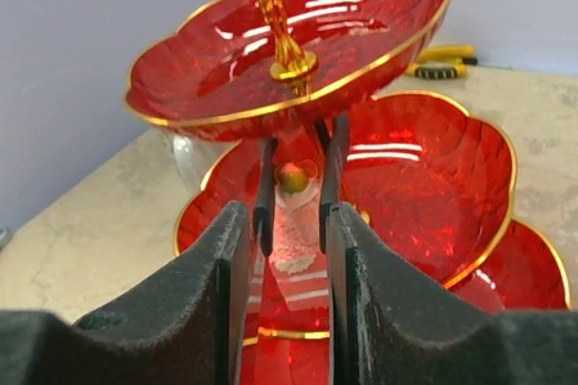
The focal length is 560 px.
The axial distance from the jaws to the gold handle at x=295, y=62 is 115 millimeters.
